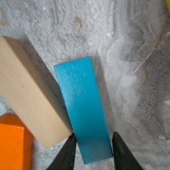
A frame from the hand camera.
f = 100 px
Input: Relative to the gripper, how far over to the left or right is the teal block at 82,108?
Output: 0.011 m to the left.
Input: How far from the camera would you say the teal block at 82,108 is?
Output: 0.079 m.
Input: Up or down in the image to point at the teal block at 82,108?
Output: Up.
